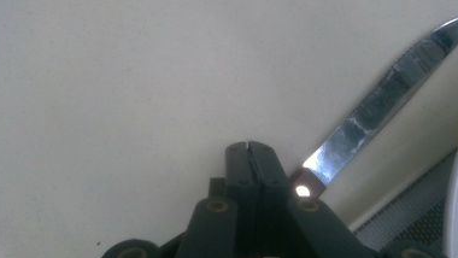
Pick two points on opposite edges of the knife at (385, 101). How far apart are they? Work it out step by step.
Physical span ≈ 1.5 cm
Opposite edges: (372, 90), (396, 111)
Span in the image = √((396 − 372)² + (111 − 90)²) = 32 px
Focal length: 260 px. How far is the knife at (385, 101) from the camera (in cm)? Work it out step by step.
Distance = focal length × physical span / span in the image = 260 × 1.5 / 32 = 12.2 cm
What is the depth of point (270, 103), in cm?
12.3
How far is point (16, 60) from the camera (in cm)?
12.3
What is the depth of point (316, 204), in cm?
7.1
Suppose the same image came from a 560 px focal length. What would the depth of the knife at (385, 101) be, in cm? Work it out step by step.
Distance = focal length × physical span / span in the image = 560 × 1.5 / 32 = 26.2 cm
